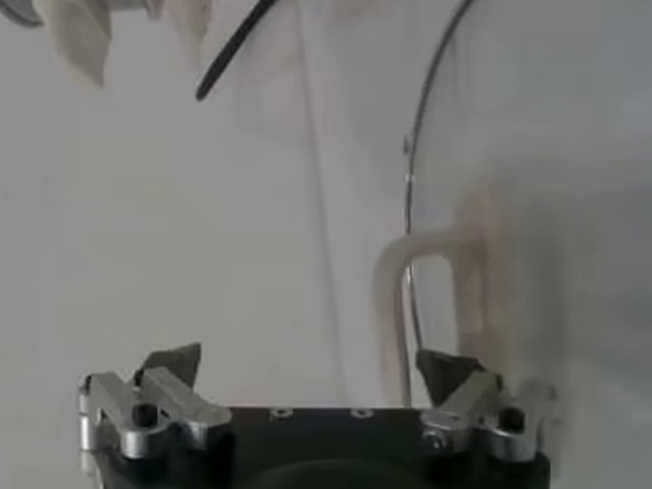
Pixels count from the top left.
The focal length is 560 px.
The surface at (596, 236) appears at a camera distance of 206 millimeters.
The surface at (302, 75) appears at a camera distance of 608 millimeters.
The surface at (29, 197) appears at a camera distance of 560 millimeters.
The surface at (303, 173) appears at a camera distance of 615 millimeters.
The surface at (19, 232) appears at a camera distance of 560 millimeters.
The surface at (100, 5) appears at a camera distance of 256 millimeters.
